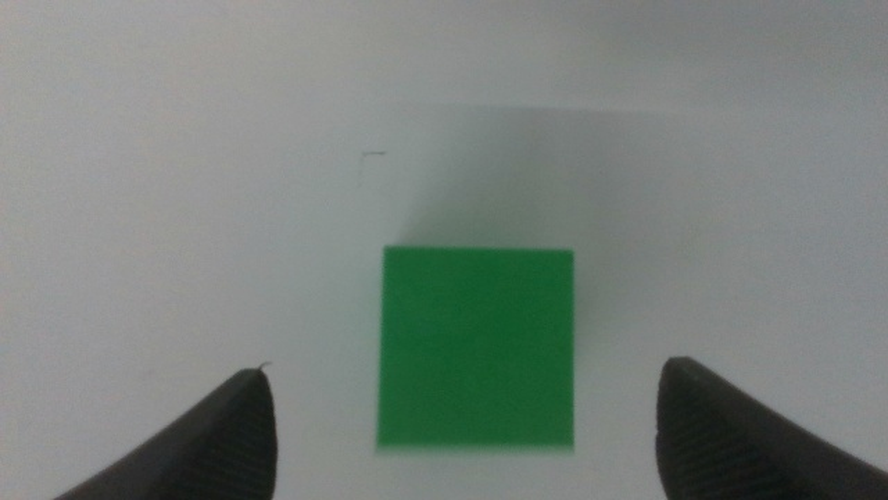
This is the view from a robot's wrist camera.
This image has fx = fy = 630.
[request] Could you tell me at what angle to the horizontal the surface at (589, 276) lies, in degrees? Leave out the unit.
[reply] 0
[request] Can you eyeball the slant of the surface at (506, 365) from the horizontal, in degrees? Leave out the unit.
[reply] 2
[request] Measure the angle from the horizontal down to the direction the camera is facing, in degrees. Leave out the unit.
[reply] 86
